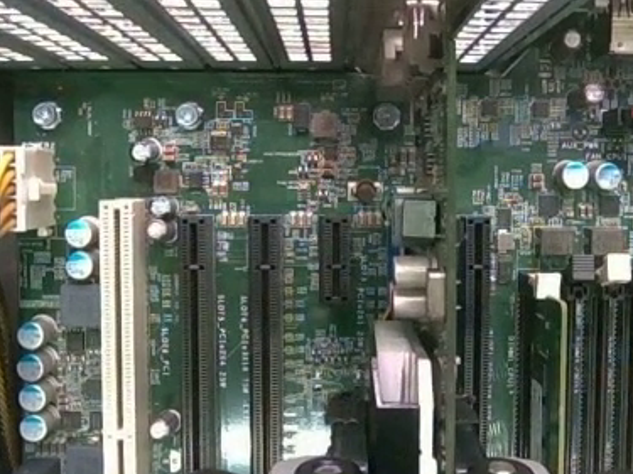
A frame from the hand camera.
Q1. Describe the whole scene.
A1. The photo looks at the inside of a computer, with a green circuit board filling most of the view. Long expansion slots, round capacitors and many small components are on the board, and a card stands upright to the right of the middle. A vented metal panel runs along the top, and a connector with wires is at the left edge.

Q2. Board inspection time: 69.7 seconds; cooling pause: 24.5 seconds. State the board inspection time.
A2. 69.7 seconds

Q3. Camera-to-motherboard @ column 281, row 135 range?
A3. around 19.8 cm

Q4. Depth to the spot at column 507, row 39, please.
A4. around 15.4 cm

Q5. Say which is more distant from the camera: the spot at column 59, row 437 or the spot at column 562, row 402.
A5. the spot at column 59, row 437

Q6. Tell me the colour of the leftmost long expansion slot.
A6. The leftmost long slot is off-white.

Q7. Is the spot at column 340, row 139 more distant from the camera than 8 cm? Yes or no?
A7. yes

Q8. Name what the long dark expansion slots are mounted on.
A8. A green circuit board

